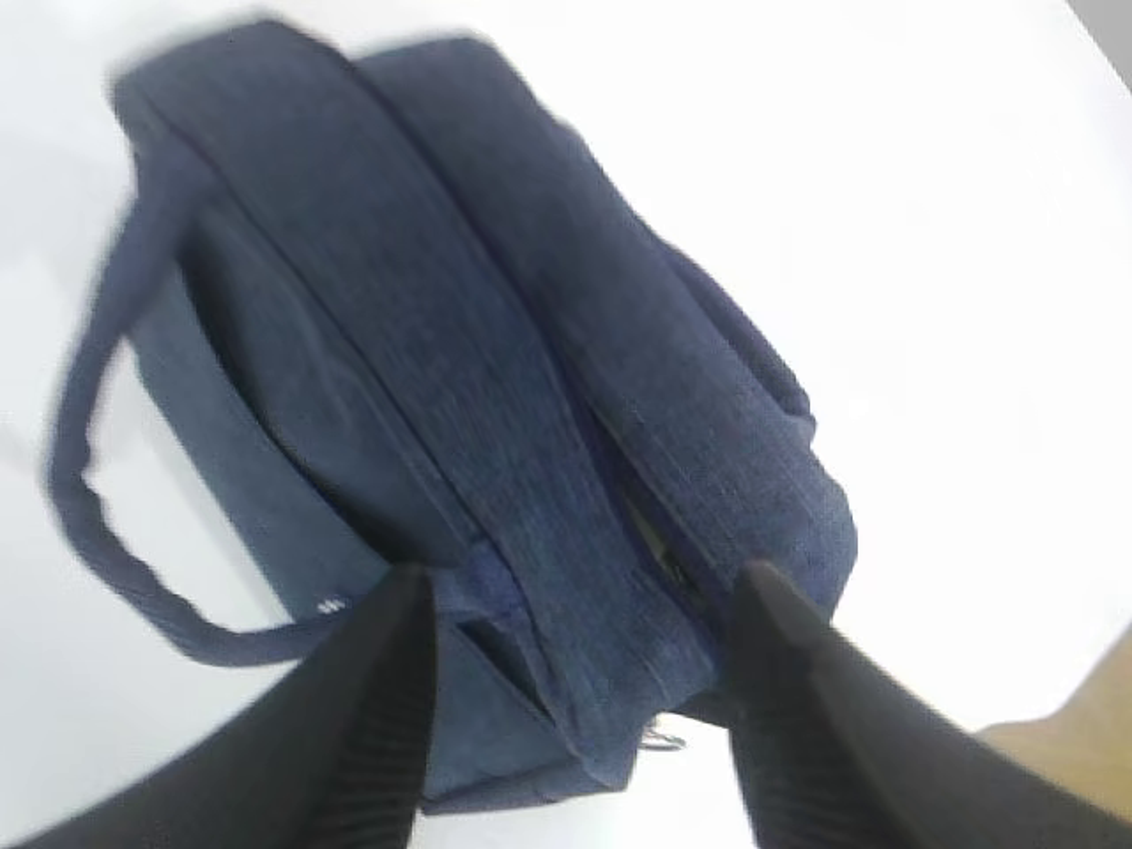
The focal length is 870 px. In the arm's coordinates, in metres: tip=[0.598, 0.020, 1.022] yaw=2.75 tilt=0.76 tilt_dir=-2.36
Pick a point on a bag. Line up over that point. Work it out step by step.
Bag: pixel (496, 354)
Spot straight below the gripper: (350, 665)
Error right in the picture ≈ 0.006 m
Error up in the picture ≈ 0.069 m
Picture right, in the arm's axes = (cos(yaw), sin(yaw)) = (cos(2.75), sin(2.75)) = (-0.924, 0.382)
Picture up, in the arm's axes = (-sin(yaw), cos(yaw)) = (-0.382, -0.924)
Move = error right × picture right + error up × picture up = 0.006 × (-0.924, 0.382) + 0.069 × (-0.382, -0.924) = (-0.032, -0.061) m
Goal = tip + move = (0.598, 0.020) + (-0.032, -0.061) = (0.566, -0.041) m
Distance to move = √((-0.032)² + (-0.061)²) = 0.069 m
Already lined up (within 0.02 m)? 0.069 ≥ 0.02, so no
